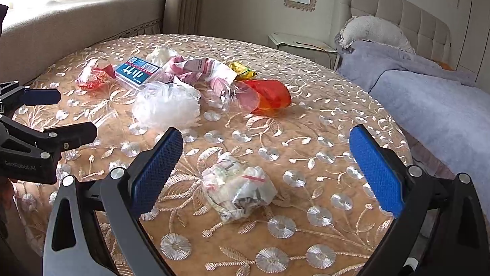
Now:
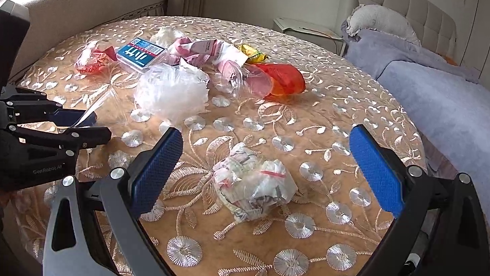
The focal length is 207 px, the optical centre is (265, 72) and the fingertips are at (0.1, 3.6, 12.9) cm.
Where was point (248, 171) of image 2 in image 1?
[231, 176]
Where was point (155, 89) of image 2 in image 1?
[151, 104]
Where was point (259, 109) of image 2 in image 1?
[247, 123]
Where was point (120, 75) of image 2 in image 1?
[118, 92]
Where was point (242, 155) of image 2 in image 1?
[227, 162]
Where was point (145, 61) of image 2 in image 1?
[141, 79]
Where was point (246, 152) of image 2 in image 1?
[231, 160]
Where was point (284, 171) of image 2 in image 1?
[263, 176]
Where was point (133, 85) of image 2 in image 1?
[131, 101]
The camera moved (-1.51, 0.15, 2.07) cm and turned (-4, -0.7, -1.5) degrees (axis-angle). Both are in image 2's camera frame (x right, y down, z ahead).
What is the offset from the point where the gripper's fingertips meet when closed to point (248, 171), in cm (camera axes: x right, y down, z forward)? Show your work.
Match in image 1: (231, 176)
Lens distortion: too large to triangulate
Depth ~ 13.3 cm
Right of the camera ~ -1.2 cm
Down from the camera ~ 7.0 cm
From the fingertips = (right, down, depth) - fingertips = (-1.2, 7.0, 13.3) - (0.1, 3.6, 12.9) = (-1.3, 3.4, 0.4) cm
If I closed now, would that point be between the fingertips? no
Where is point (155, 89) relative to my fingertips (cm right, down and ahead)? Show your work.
Match in image 1: (151, 104)
Lens distortion: too large to triangulate
Depth ~ 19.4 cm
Right of the camera ~ -11.5 cm
Down from the camera ~ 1.8 cm
From the fingertips = (right, down, depth) - fingertips = (-11.5, 1.8, 19.4) - (0.1, 3.6, 12.9) = (-11.6, -1.8, 6.5) cm
If I closed now, would that point be between the fingertips? no
